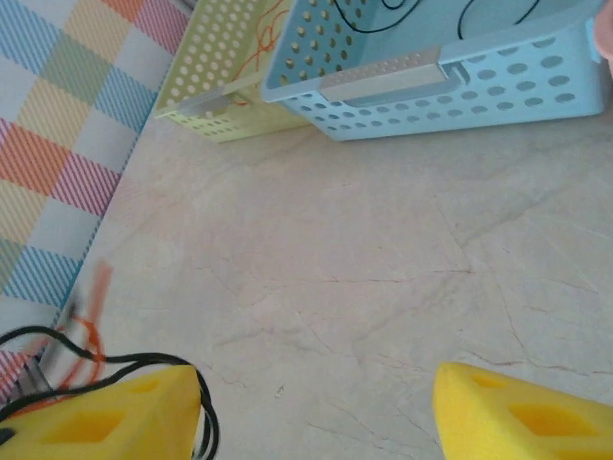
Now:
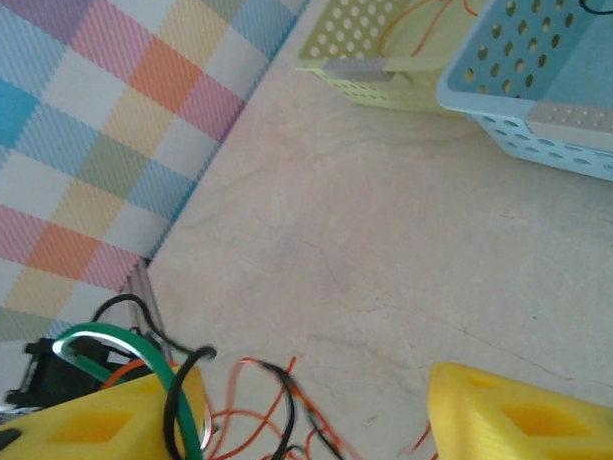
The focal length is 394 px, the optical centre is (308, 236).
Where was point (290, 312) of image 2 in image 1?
[193, 334]
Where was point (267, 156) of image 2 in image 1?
[149, 210]
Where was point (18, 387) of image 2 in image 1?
out of view
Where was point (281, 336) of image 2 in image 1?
[189, 359]
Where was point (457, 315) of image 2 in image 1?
[328, 271]
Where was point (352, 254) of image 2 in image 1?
[238, 260]
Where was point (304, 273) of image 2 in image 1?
[200, 294]
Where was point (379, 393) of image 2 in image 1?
[282, 363]
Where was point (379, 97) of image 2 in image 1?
[233, 128]
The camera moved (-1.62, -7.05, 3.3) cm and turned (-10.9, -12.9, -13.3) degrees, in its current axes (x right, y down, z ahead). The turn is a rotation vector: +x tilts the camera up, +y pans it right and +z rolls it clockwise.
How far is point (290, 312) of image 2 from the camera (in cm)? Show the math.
In image 1: (193, 334)
Lens distortion: small
With the camera's turn undone = (193, 334) rotated by (10.9, 12.9, 13.3) degrees = (276, 238)
Shift in y = 238 - 312 = -74 px
Pixels from centre = 238 - 236 = 2 px
Depth = (focal length * move down - pixels from centre * move ahead) / shift = (394 * (-7.05) - 2 * 3.3) / (-74) = (-2777.7 - 6.6) / (-74) = -2784.3 / (-74) = 37.6 cm
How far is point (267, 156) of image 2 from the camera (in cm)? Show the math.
In image 1: (149, 210)
Lens distortion: small
With the camera's turn undone = (149, 210) rotated by (10.9, 12.9, 13.3) degrees = (259, 112)
Shift in y = 112 - 156 = -44 px
Pixels from centre = 112 - 236 = -124 px
Depth = (focal length * move down - pixels from centre * move ahead) / shift = (394 * (-7.05) - (-124) * 3.3) / (-44) = (-2777.7 - (-409.2)) / (-44) = -2368.5 / (-44) = 53.8 cm
